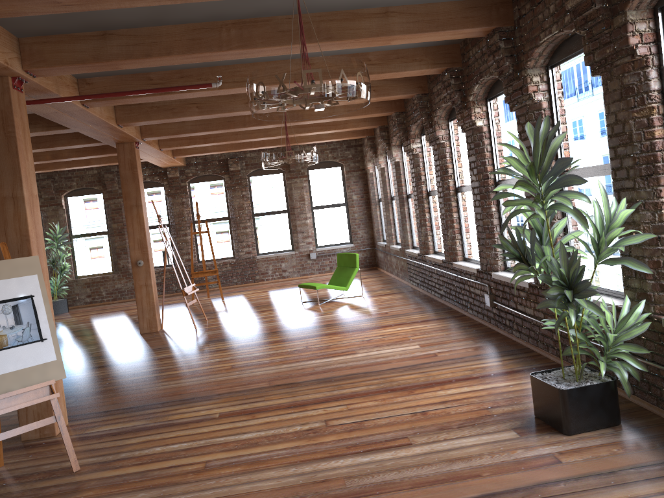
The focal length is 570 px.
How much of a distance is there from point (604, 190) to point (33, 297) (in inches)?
160

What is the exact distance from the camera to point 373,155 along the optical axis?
1274cm

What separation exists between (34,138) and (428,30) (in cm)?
678

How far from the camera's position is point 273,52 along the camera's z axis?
5207 mm

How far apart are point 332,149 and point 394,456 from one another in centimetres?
1114

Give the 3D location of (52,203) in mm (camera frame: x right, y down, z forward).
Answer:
(-6649, -441, 13683)

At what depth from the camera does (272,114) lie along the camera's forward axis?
404 cm

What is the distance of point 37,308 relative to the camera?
4265 mm

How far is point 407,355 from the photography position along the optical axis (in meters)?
6.15

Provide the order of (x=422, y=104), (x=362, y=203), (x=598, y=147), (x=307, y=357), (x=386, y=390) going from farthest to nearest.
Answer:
(x=362, y=203)
(x=422, y=104)
(x=307, y=357)
(x=386, y=390)
(x=598, y=147)

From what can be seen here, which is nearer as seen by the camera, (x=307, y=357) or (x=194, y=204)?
(x=307, y=357)

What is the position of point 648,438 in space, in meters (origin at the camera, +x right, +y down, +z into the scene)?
(1.97, 1.34, 3.58)

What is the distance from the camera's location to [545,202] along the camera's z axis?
371cm

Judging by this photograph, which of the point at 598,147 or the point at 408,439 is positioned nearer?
the point at 408,439

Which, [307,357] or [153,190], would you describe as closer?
[307,357]

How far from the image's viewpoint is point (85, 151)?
415 inches

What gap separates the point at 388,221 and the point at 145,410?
8.03 metres

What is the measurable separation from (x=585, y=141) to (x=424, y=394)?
2.51 m

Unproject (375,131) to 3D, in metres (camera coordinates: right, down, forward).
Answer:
(0.94, -1.98, 12.46)

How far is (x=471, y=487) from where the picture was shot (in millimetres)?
3243

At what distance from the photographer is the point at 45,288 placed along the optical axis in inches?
171

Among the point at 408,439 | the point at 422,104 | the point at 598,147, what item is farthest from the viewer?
the point at 422,104

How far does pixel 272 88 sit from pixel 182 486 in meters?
2.58
